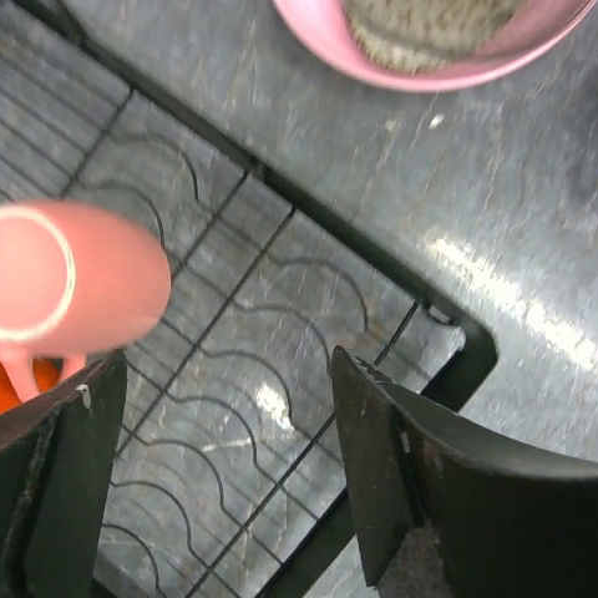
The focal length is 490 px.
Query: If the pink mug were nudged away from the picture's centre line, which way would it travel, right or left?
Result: left
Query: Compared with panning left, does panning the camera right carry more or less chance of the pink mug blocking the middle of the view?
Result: less
